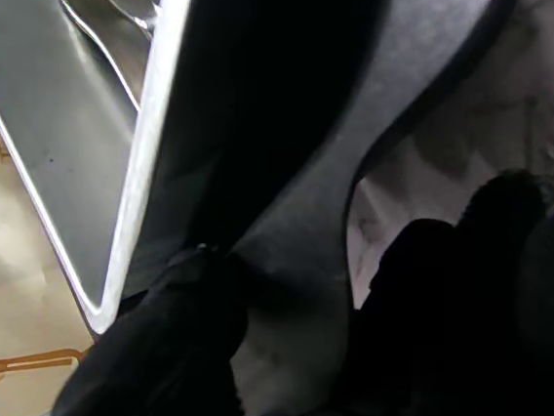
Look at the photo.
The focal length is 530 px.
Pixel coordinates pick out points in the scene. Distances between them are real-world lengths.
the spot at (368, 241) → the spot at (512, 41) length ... 8 centimetres.
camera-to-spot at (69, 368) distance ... 83 centimetres.
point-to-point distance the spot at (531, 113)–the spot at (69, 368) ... 85 centimetres.
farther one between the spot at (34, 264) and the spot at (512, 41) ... The spot at (34, 264).
